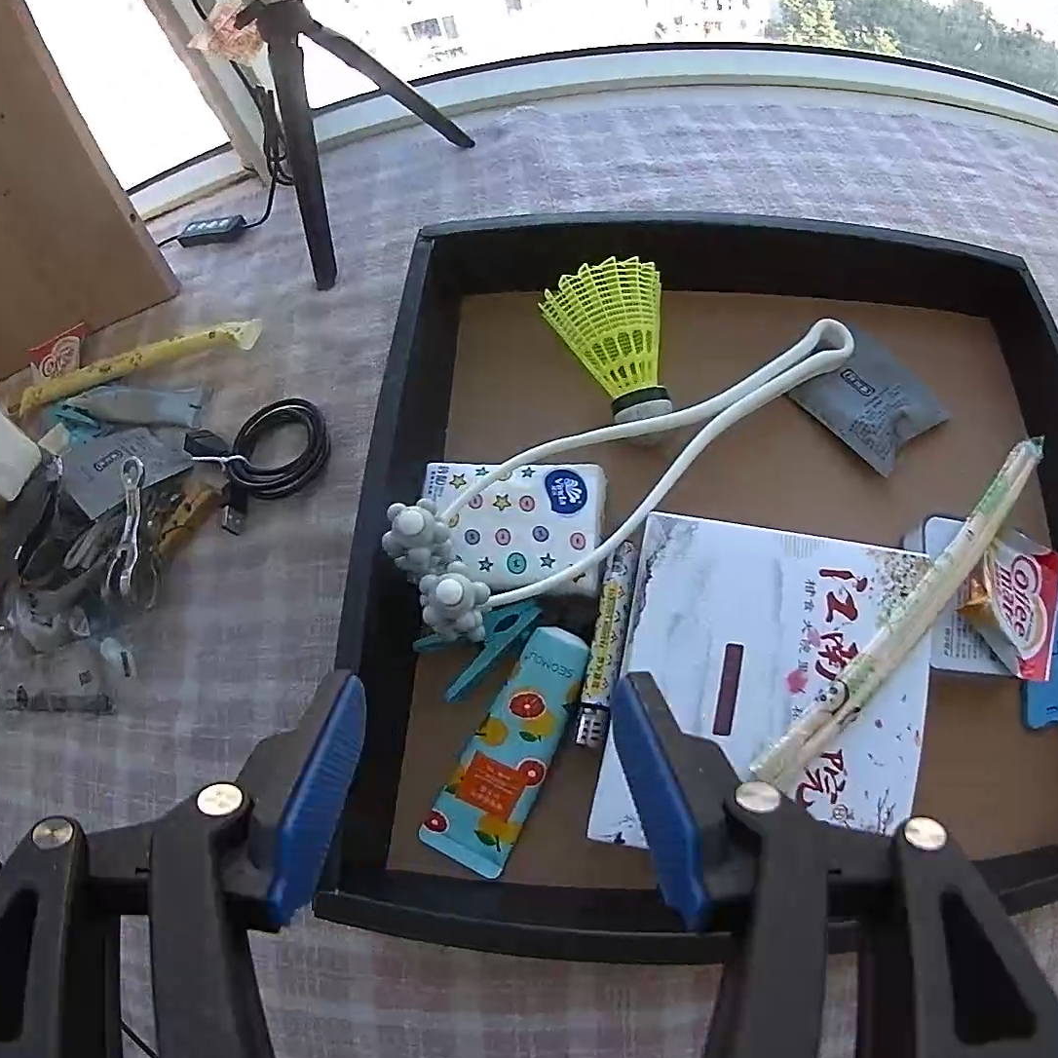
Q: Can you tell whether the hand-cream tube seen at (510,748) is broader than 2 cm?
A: yes
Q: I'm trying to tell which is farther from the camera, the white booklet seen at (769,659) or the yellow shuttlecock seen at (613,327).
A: yellow shuttlecock
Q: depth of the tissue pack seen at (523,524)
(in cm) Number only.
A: 23.3
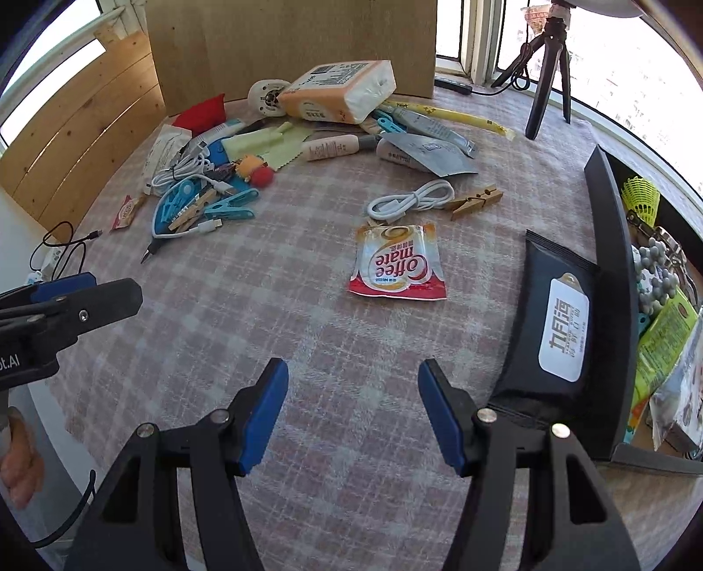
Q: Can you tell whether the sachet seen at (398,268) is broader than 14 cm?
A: no
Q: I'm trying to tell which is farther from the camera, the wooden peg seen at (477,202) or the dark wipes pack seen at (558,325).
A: wooden peg
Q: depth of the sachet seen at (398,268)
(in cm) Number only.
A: 18.1
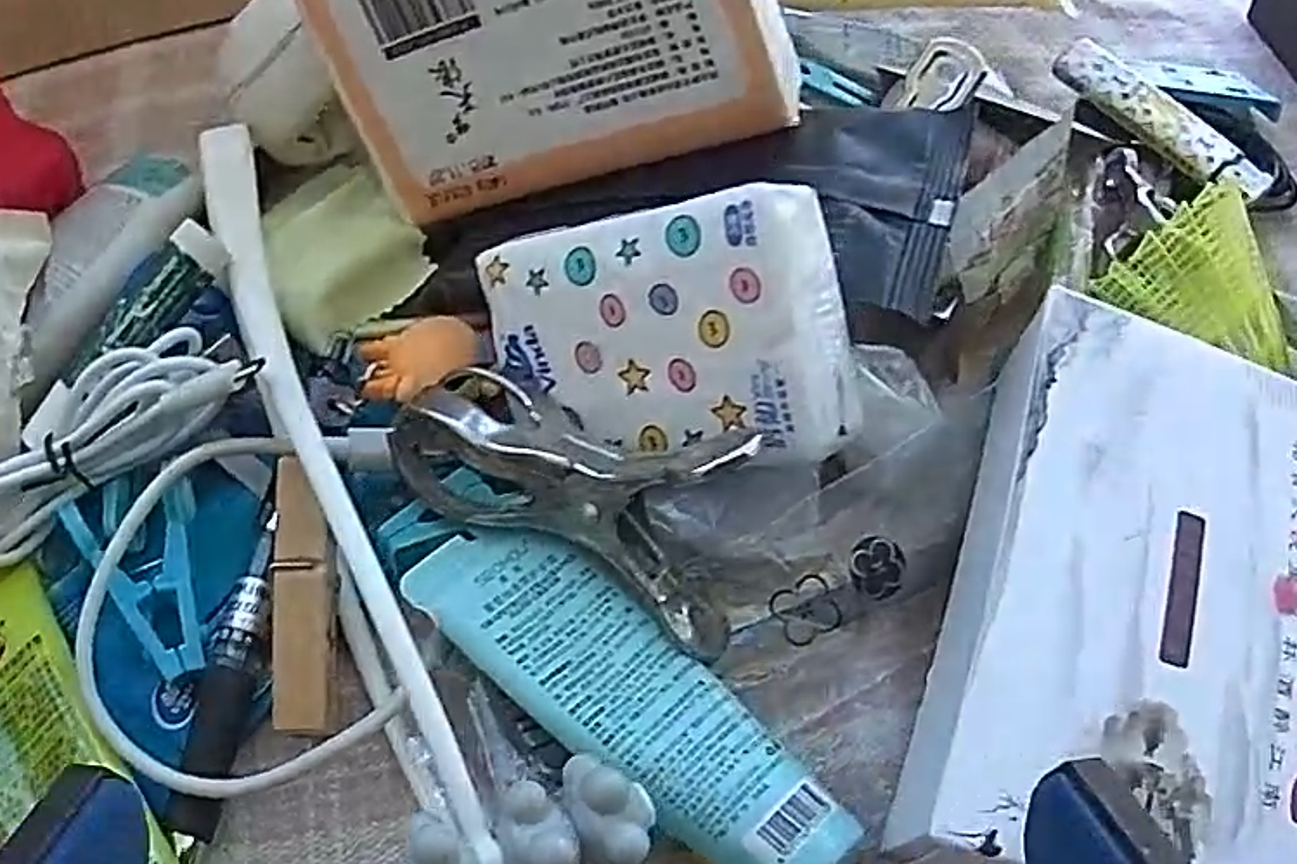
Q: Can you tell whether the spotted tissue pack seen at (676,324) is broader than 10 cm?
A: no
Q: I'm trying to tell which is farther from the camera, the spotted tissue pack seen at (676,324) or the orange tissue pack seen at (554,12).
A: orange tissue pack
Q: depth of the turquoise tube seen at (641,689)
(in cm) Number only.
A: 20.1
